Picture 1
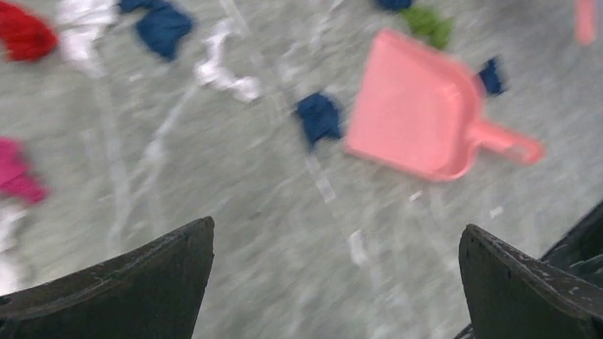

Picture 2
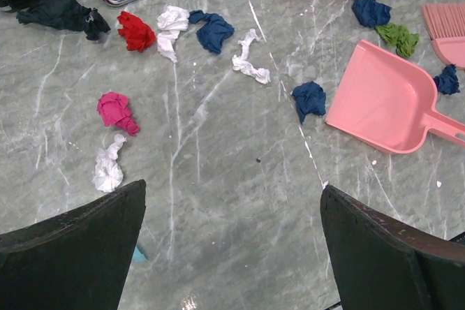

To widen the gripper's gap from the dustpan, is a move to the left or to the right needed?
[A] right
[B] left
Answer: B
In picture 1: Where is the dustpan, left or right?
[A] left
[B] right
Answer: B
